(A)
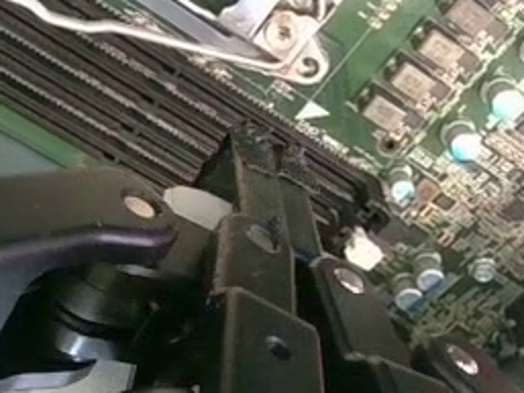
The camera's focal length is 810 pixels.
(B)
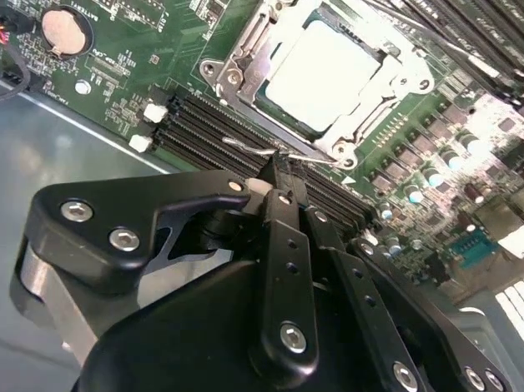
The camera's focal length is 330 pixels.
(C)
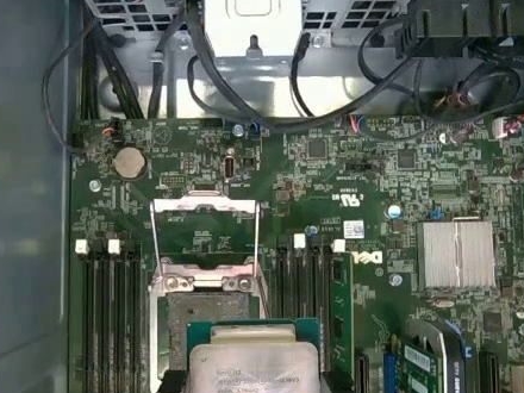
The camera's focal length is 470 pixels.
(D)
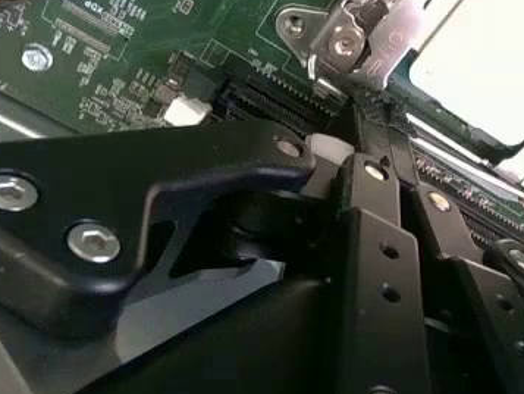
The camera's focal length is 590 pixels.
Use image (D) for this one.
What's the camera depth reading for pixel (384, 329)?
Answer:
About 7.5 cm from the camera.
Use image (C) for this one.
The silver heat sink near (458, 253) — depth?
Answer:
The silver heat sink near (458, 253) sits about 30.4 cm away.
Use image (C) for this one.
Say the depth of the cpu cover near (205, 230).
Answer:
Estimated at 30.5 cm.
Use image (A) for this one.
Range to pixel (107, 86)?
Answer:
It's about 20.8 cm away.
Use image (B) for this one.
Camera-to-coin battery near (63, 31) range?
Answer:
Roughly 15.4 cm from the viewpoint.
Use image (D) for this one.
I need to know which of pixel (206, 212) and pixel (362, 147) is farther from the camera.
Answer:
Pixel (362, 147) is deeper.
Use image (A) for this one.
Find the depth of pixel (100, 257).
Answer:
10.2 cm or so.
